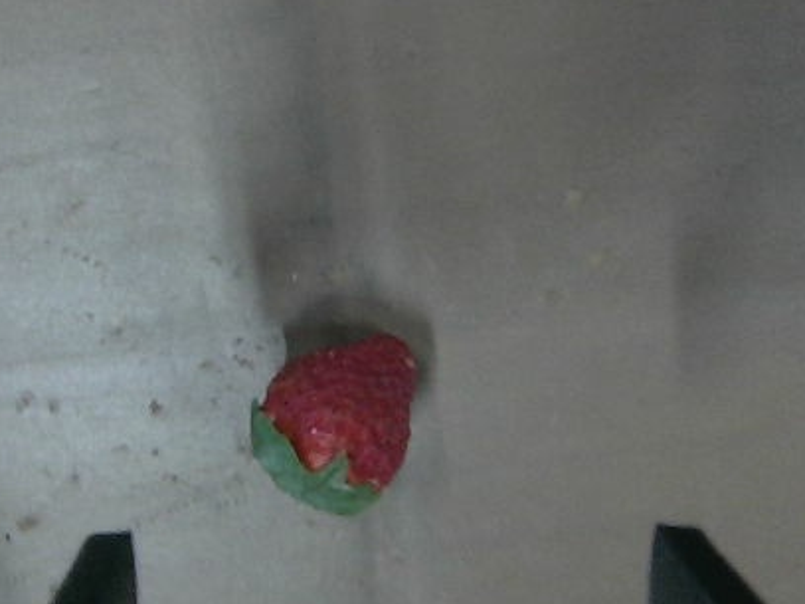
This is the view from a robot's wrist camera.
**left or right to line up w/ the strawberry?**
Left.

**Is it an upward or downward move in the gripper's image to point at the strawberry?**
Up.

**if the hand moves 0.03 meters straight ahead, does it still fall short of the strawberry**
No.

